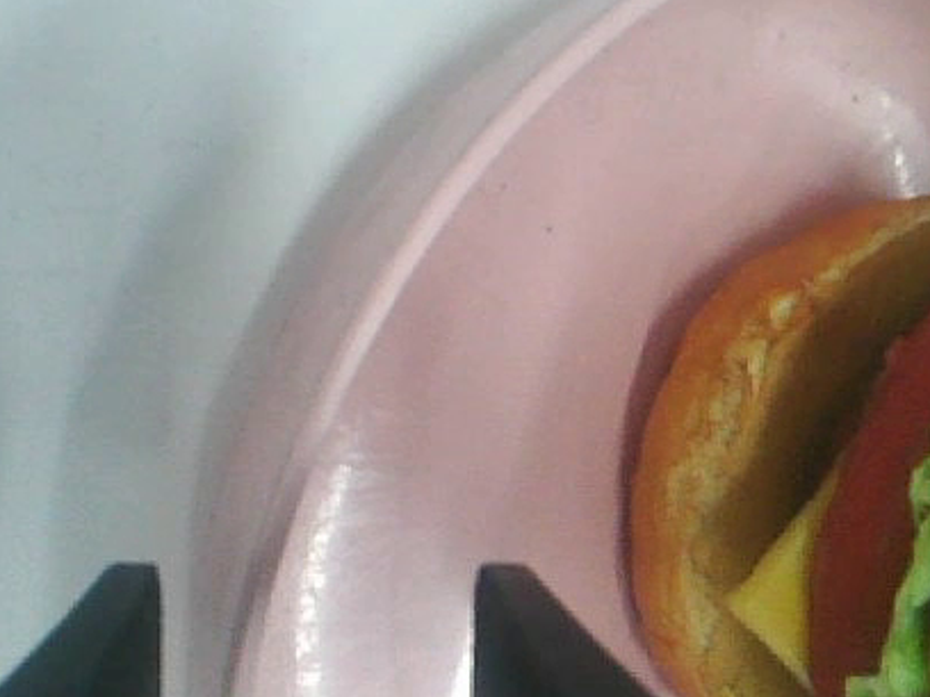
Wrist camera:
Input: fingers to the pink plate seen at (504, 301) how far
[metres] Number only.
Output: 0.066
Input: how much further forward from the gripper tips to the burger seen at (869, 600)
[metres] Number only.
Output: 0.025
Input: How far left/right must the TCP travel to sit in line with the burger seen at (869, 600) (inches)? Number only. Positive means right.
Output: 2.8
